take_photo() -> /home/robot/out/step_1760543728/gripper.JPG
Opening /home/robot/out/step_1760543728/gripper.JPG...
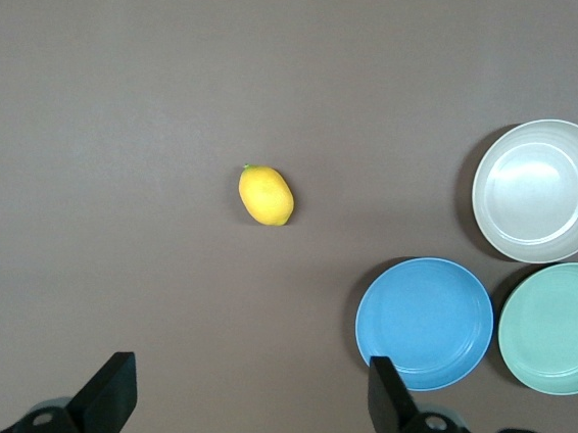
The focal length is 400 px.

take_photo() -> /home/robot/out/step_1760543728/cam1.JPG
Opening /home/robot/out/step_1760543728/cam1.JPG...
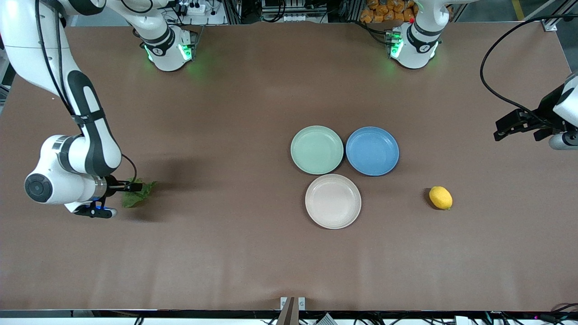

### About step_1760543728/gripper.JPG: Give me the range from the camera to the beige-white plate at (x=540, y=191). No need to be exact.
Its depth is about 562 mm.

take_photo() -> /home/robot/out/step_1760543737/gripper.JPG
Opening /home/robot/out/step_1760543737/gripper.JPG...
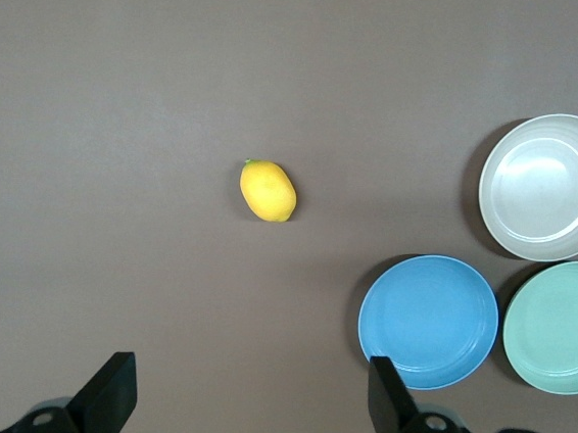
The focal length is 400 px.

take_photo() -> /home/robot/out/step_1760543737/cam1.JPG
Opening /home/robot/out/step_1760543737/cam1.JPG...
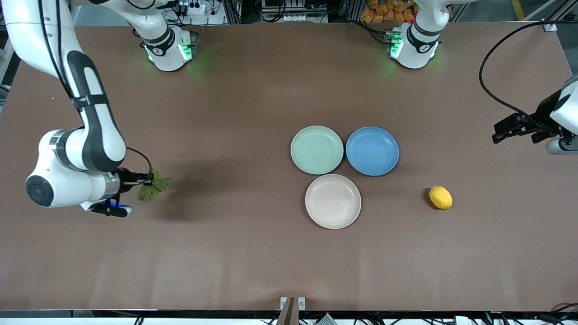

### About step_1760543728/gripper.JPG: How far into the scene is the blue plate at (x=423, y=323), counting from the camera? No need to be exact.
Maybe 582 mm.

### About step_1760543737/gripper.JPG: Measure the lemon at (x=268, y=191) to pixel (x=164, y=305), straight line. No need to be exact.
~233 mm

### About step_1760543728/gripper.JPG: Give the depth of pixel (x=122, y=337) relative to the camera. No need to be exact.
The camera is 576 mm from pixel (x=122, y=337).

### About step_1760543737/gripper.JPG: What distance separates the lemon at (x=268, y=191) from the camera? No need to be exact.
That's 493 mm.

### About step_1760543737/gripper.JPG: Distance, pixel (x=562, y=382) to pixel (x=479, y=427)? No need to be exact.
Somewhere around 136 mm.

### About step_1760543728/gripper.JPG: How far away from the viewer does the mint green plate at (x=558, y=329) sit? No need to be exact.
587 mm or so.

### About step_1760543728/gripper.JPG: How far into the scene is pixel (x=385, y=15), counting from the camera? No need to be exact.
The depth is 543 mm.

